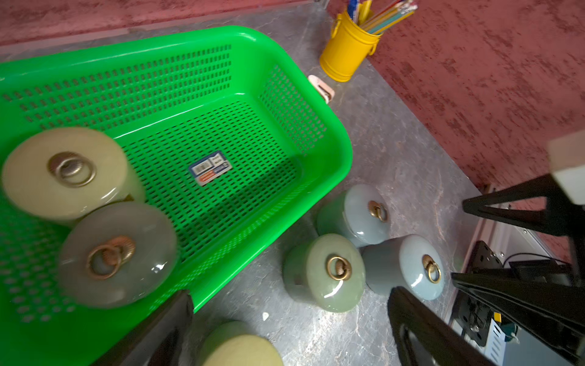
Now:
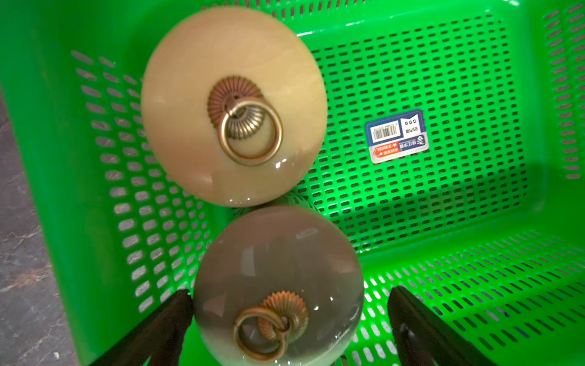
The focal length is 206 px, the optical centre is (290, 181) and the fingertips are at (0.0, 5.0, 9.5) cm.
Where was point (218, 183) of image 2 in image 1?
[62, 203]
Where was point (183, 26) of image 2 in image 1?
[26, 142]
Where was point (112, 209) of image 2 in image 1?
out of view
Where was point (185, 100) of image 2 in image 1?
[33, 169]
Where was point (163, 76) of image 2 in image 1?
[15, 163]
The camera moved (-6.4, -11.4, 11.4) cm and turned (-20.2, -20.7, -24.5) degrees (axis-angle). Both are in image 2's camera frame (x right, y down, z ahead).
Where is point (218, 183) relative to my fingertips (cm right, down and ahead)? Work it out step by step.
Same point in image 1: (62, 203)
Lens distortion: small
Corrected for the turn = (62, 203) rotated by (20.2, 20.7, 24.5) degrees = (193, 67)
Parallax in y = 67 - 183 = -116 px
Pixels from centre = 67 - 181 = -114 px
Depth = (focal length * move down - pixels from centre * move ahead) / parallax = (206 * (-11.4) - (-114) * 11.4) / (-116) = (-2348.4 - (-1299.6)) / (-116) = -1048.8 / (-116) = 9.0 cm
Right of the camera = (x - centre x) * depth / focal length = (218 - 290) * 9.0 / 206 = -3.1 cm
Down from the camera = (y - centre y) * depth / focal length = (183 - 181) * 9.0 / 206 = 0.1 cm
From the fingertips = (right, down, depth) - fingertips = (-3.1, 0.1, 9.0) - (0.0, 5.0, 9.5) = (-3.1, -4.9, -0.5) cm
Between the fingers? no
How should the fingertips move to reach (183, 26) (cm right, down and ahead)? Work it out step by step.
Same point in image 1: (26, 142)
Lens distortion: small, but non-square pixels can throw off triangulation
Depth by eye ≈ 8.3 cm
Right of the camera ≈ -4.3 cm
Down from the camera ≈ -5.9 cm
From the fingertips = (right, down, depth) - fingertips = (-4.3, -5.9, 8.3) - (0.0, 5.0, 9.5) = (-4.3, -10.9, -1.2) cm
Between the fingers? no
